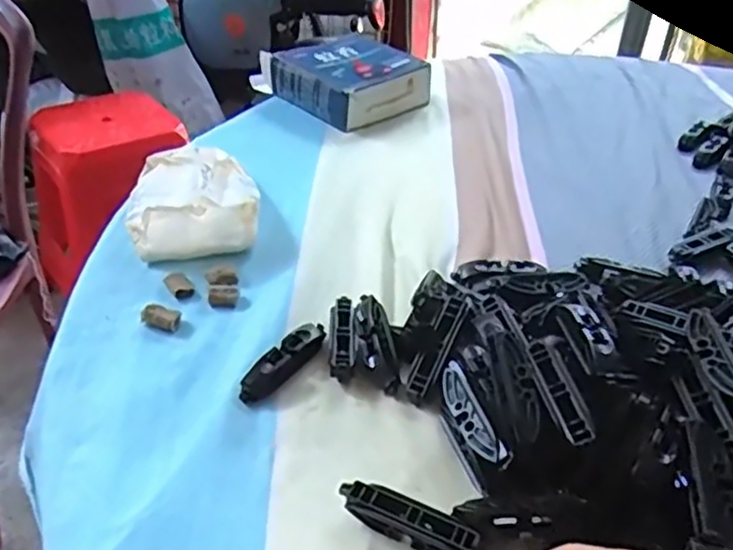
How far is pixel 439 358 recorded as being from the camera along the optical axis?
462mm

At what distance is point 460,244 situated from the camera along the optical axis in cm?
61.9

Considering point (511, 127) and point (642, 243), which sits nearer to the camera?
point (642, 243)

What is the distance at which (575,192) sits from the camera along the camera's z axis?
709 millimetres

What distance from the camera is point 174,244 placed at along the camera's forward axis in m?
0.576

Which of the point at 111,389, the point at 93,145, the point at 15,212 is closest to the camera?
the point at 111,389

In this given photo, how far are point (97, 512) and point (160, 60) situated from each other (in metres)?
2.135

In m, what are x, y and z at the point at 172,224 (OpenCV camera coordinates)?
(-0.158, -0.042, 0.569)

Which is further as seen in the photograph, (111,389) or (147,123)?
(147,123)

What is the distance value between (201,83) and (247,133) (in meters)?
1.612

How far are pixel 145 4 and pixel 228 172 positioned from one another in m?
1.746

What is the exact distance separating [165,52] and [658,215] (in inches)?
77.01

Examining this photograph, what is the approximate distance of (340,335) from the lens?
49.2cm

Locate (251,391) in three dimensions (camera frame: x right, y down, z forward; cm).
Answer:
(-7.6, 7.7, 45.9)

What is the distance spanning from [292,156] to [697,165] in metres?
0.455

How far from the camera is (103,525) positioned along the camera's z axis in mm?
383

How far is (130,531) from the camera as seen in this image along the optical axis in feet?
1.247

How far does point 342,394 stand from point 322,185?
0.284 meters

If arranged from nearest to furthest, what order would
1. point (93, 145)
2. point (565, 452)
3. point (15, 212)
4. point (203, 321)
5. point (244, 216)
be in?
point (565, 452) → point (203, 321) → point (244, 216) → point (15, 212) → point (93, 145)

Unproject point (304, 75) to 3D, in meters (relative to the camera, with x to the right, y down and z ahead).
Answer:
(-0.072, -0.232, 0.810)

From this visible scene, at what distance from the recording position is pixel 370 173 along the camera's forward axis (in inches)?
27.91

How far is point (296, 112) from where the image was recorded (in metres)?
0.845

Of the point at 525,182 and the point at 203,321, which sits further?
the point at 525,182
